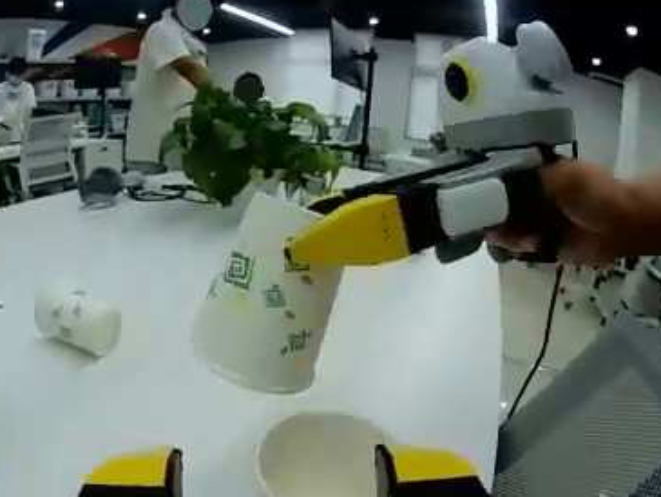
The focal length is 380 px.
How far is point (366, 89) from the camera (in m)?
2.162
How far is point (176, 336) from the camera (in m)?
0.437
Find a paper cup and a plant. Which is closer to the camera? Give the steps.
Paper cup: pixel (259, 323), depth: about 17.5 cm
Plant: pixel (232, 142), depth: about 71.7 cm
Comparison: 17.5 < 71.7
Answer: paper cup
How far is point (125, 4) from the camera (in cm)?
455.3
